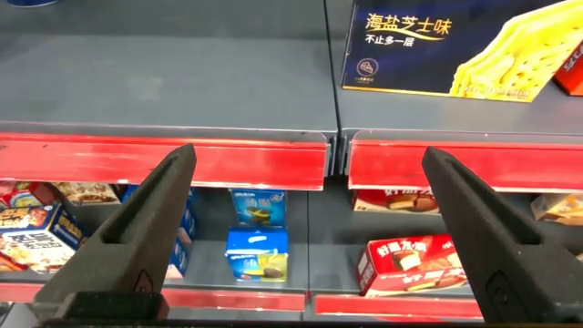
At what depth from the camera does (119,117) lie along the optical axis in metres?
0.243

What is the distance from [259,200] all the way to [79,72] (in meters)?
0.359

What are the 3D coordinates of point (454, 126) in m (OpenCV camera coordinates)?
(0.130, -0.029, 0.235)

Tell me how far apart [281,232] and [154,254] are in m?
0.415

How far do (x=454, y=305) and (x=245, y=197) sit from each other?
44.9 centimetres

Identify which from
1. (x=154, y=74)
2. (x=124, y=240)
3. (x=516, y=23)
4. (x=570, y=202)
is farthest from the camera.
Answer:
(x=570, y=202)

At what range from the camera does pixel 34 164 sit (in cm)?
24.4

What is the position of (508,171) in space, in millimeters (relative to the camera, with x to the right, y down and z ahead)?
(175, 7, 236)

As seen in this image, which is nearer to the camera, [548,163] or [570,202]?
[548,163]

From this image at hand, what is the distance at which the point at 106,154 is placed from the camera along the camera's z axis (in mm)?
237

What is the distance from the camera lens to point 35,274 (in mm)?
571

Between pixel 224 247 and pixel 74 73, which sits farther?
pixel 224 247

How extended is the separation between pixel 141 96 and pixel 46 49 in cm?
14.5

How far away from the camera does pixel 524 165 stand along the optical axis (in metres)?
0.233

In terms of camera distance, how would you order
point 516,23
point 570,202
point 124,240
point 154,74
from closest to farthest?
point 124,240 → point 516,23 → point 154,74 → point 570,202

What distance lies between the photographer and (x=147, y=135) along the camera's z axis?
0.778 ft

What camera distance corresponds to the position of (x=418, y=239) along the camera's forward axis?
50.6cm

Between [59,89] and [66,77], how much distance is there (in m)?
0.018

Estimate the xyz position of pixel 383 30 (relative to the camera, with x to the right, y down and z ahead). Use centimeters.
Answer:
(7.0, -9.9, 22.1)

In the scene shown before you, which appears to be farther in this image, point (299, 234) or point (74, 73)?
point (299, 234)

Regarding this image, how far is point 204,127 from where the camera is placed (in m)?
0.238

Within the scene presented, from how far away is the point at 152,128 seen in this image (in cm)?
23.6

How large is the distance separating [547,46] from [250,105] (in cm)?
22.7
